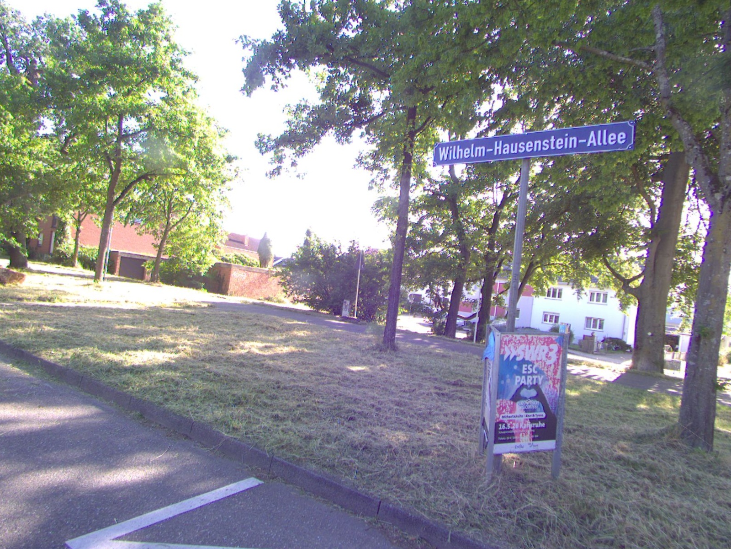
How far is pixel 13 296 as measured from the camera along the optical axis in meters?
11.8

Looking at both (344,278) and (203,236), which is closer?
(344,278)

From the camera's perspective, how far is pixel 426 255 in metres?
27.1

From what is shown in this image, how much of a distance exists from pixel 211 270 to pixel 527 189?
3045cm

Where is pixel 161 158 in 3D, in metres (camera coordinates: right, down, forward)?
(-7.46, -4.05, 16.36)

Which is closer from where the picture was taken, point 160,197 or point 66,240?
point 160,197

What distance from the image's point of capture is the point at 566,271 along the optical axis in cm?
2370

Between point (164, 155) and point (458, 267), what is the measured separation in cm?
1336

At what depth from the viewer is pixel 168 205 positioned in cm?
2770

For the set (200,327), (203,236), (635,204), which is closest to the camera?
(635,204)

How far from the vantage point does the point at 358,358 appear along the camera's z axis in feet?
28.3

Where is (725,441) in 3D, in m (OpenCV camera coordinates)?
(4.63, 2.07, 5.87)

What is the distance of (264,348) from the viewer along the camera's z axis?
8.53m

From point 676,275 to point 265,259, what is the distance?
31759 mm

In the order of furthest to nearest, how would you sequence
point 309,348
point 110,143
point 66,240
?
1. point 66,240
2. point 110,143
3. point 309,348

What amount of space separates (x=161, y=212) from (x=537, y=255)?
75.0ft

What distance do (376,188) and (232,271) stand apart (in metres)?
21.1

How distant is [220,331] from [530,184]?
8.32 metres

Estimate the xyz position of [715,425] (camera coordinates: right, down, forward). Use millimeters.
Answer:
(3620, 1505, 4725)

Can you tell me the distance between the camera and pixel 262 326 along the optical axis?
12095 mm

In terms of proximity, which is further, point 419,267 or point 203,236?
point 203,236

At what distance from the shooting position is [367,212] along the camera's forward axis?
24385mm

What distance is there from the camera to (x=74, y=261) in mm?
33636
